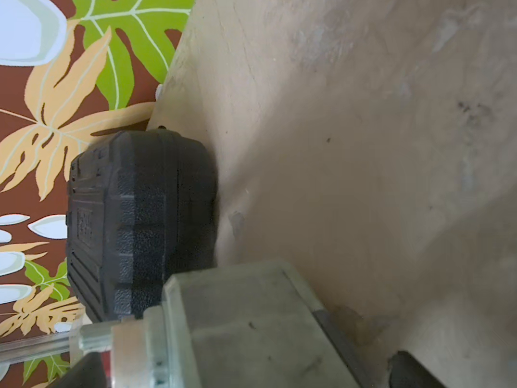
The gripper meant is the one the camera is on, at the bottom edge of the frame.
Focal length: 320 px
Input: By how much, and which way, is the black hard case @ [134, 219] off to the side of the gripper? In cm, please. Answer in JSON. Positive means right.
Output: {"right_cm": -6.7}
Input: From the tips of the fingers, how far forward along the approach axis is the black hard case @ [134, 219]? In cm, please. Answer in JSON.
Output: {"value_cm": 10.1}
